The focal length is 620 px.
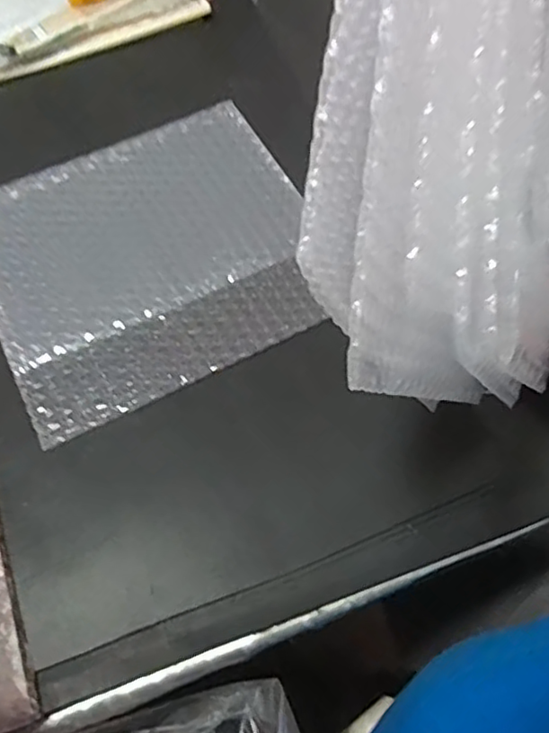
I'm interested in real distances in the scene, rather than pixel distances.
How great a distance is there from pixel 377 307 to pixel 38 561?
10.93 inches

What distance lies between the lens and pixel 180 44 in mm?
625

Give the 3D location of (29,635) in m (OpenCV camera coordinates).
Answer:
(-0.141, 0.155, 0.346)

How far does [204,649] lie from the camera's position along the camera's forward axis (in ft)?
1.145

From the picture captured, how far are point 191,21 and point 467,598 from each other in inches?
23.76

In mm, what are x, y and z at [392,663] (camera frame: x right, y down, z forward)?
(116, 292, 591)

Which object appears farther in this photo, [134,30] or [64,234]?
[134,30]

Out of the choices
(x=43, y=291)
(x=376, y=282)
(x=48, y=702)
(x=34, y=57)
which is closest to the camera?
(x=376, y=282)

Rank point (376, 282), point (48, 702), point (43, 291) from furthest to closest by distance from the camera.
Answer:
point (43, 291), point (48, 702), point (376, 282)

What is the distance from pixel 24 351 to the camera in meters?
0.439

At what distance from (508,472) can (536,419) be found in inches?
1.82

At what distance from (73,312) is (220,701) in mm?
283

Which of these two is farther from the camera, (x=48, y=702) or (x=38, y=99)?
(x=38, y=99)

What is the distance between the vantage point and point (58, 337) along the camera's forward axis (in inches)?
17.49

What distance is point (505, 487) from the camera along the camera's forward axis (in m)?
0.388

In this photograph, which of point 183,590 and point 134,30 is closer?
point 183,590

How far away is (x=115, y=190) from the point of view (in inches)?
20.19

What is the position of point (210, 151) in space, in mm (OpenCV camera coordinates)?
(-53, -175, 531)

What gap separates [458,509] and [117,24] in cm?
53.9

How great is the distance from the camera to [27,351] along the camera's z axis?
43.9cm

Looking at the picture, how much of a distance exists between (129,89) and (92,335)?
0.980 ft

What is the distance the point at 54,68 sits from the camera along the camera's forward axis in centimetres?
59.9

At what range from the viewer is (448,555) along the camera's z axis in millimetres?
371
